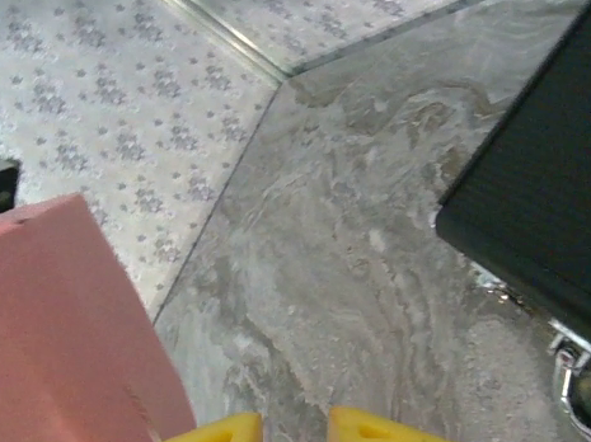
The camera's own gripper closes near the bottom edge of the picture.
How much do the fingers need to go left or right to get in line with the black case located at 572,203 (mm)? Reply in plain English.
The off-center distance of the black case located at 572,203 from the gripper centerline is 120 mm to the right.

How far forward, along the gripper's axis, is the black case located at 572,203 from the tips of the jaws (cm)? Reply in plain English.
Looking down the gripper's axis, the fingertips are behind the black case located at 572,203 by 12.9 cm.

